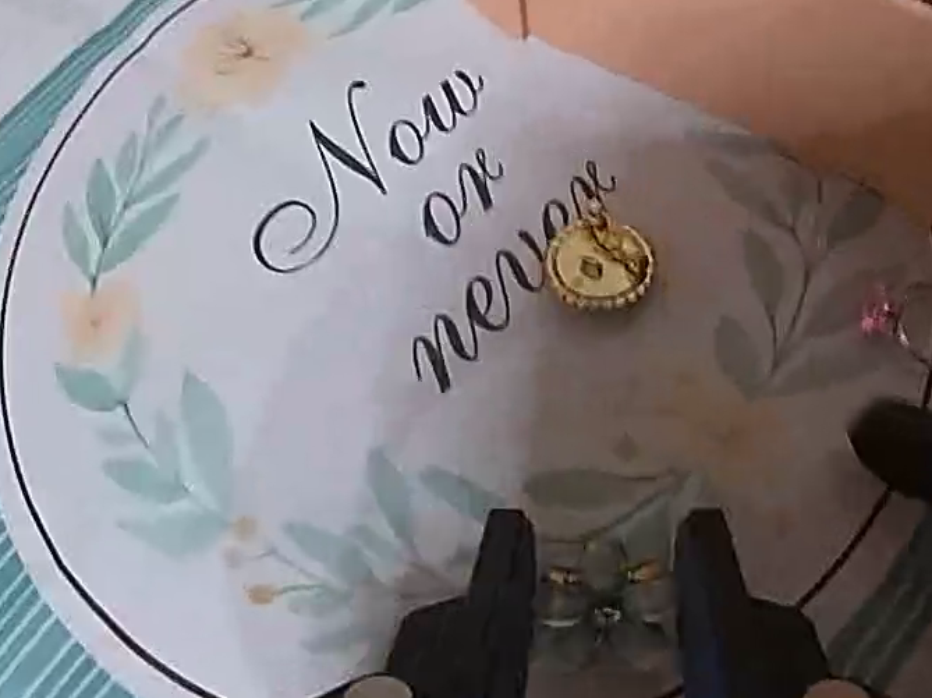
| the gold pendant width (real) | 0.8 inches |
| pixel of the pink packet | Not found |
